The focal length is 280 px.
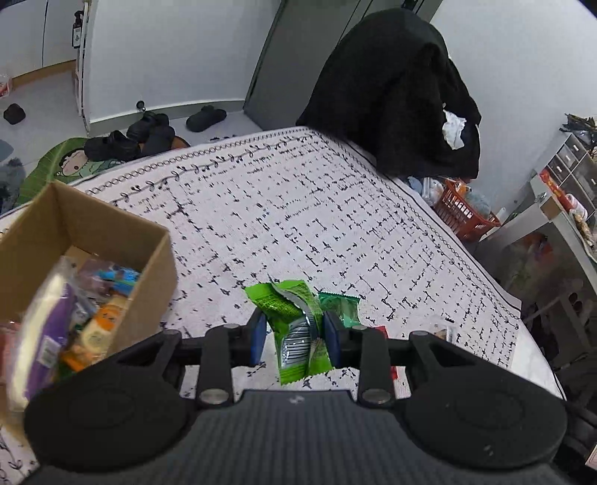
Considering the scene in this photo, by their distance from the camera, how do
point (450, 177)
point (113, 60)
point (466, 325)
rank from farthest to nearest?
point (113, 60), point (450, 177), point (466, 325)

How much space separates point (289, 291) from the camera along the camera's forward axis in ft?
0.493

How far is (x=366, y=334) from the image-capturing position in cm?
9.8

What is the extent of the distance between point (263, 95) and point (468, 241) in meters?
1.311

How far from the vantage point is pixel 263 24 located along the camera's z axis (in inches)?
43.64

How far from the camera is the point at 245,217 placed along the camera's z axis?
1.205 ft

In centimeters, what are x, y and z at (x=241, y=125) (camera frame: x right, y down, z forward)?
(-30.6, -68.7, 142.3)

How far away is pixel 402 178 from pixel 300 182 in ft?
0.877

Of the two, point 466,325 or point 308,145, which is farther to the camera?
point 308,145

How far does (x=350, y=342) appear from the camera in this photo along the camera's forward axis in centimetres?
10.3

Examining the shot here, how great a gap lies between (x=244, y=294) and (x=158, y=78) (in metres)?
1.260

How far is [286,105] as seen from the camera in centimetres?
130.5

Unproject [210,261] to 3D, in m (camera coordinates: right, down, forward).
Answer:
(-0.100, 0.014, 0.313)

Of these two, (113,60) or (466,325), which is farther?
(113,60)

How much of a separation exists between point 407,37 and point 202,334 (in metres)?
0.607

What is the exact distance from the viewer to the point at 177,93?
3.793 feet

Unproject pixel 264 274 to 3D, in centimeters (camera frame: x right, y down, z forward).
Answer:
(-3.7, 2.9, 32.5)

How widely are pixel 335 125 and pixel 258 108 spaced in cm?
109.4

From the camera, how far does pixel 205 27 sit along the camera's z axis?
936mm

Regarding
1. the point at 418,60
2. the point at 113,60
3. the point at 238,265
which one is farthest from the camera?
the point at 113,60

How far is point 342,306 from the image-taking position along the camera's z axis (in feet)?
0.975

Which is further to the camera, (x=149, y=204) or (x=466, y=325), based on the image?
(x=466, y=325)

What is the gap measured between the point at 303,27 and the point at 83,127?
119.3 cm
